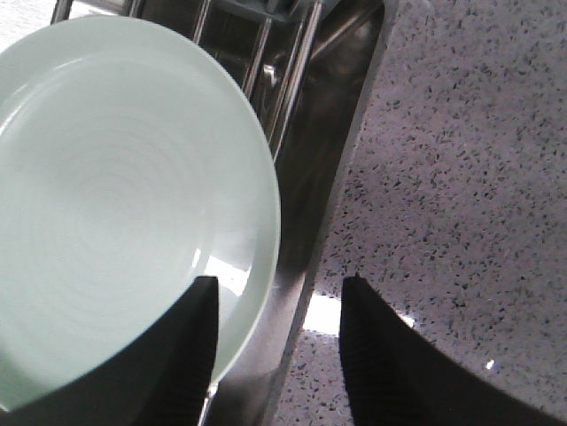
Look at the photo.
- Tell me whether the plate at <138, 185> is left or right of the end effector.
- Left
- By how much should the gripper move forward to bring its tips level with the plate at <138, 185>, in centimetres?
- About 10.1 centimetres
